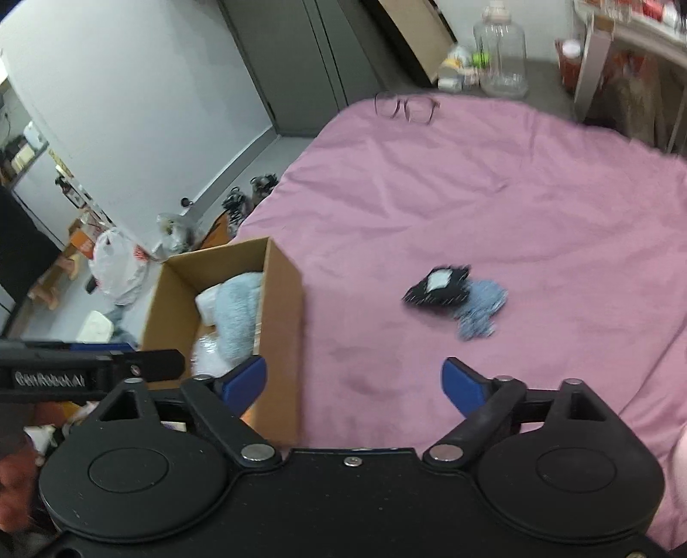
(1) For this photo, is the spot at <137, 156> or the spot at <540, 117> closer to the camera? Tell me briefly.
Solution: The spot at <540, 117>.
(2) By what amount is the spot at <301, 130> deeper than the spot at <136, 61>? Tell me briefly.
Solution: Estimated 69.2 cm.
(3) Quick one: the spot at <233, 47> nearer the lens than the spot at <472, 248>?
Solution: no
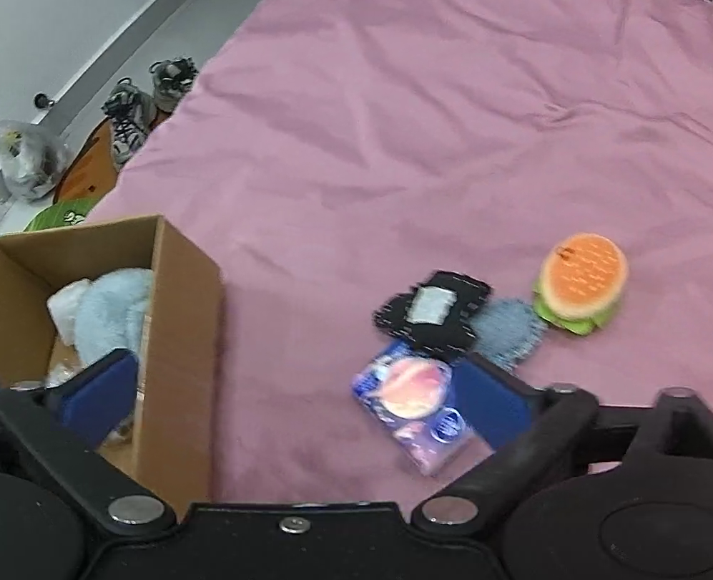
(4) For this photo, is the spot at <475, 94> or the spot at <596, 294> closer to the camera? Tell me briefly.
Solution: The spot at <596, 294>.
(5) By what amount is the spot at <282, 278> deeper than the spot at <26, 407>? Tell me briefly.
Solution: Estimated 29.9 cm.
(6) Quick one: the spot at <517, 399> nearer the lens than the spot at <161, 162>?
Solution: yes
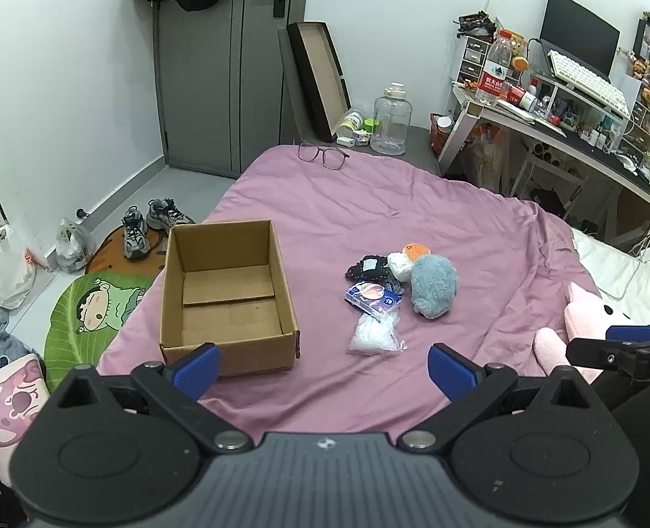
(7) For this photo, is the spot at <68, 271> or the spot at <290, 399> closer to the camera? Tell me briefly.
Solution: The spot at <290, 399>.
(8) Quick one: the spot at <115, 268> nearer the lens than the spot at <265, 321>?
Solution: no
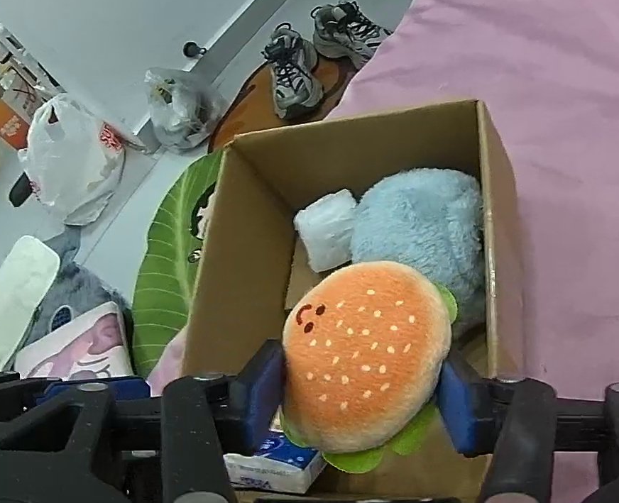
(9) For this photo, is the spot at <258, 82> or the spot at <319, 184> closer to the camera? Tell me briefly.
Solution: The spot at <319, 184>.
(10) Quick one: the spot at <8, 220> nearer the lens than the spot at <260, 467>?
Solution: no
